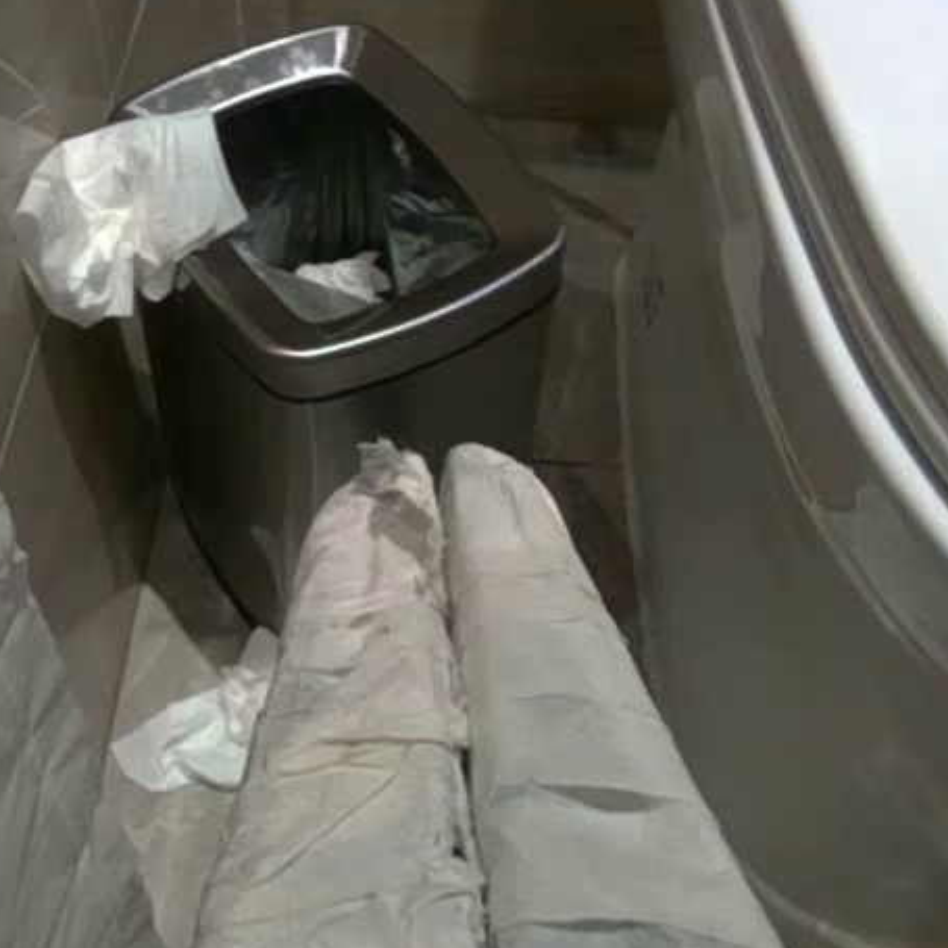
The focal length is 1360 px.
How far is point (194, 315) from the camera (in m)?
0.69
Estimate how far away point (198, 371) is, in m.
0.72
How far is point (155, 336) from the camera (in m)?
0.75
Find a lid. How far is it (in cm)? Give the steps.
Pixel: (369, 165)
Opposite edges: (201, 253), (508, 151)
Apparent size = √((508 - 201)² + (253 - 151)²) = 324 px
Real size ≈ 17.1 cm
Depth = focal length × real size / apparent size = 1360 × 17.1 / 324 = 71.8 cm
